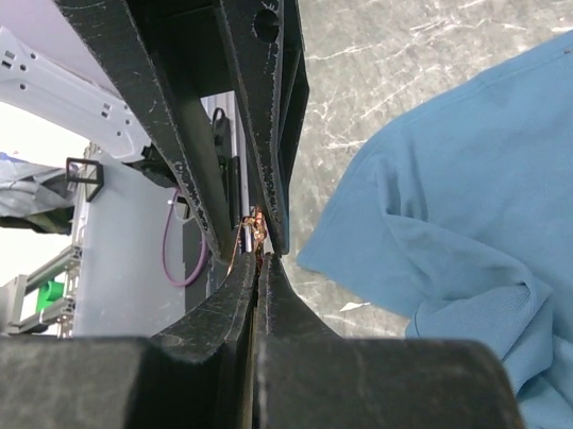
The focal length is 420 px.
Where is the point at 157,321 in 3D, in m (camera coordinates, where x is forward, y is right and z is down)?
(0.645, -0.200, 0.166)

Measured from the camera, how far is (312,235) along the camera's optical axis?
484 mm

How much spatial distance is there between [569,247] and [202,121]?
294 mm

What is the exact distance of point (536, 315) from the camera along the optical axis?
0.286 meters

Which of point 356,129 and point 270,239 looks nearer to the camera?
point 270,239

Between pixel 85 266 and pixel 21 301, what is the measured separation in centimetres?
28.7

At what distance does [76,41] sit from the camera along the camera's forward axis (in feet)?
2.318

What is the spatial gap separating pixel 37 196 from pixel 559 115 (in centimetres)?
141.9

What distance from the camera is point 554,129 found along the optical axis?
1.134 ft

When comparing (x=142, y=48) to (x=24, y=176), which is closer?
(x=142, y=48)

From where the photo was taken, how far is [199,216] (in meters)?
0.148

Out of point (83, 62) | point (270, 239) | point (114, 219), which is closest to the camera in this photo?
point (270, 239)

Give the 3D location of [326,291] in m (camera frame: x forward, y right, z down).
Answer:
(0.454, 0.043, 0.083)

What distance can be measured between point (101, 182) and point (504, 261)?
2.845ft

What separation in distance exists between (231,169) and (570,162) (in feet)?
1.358

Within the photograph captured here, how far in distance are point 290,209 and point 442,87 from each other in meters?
0.221

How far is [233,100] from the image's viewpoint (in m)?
0.678

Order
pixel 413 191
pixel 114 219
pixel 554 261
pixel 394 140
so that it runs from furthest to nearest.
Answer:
pixel 114 219 → pixel 394 140 → pixel 413 191 → pixel 554 261

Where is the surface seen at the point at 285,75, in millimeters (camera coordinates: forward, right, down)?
(153, 0, -51)

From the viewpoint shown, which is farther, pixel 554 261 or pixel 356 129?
pixel 356 129

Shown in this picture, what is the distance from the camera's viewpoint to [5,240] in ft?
5.343

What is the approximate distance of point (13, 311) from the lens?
1.002 metres

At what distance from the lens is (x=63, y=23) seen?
26.28 inches
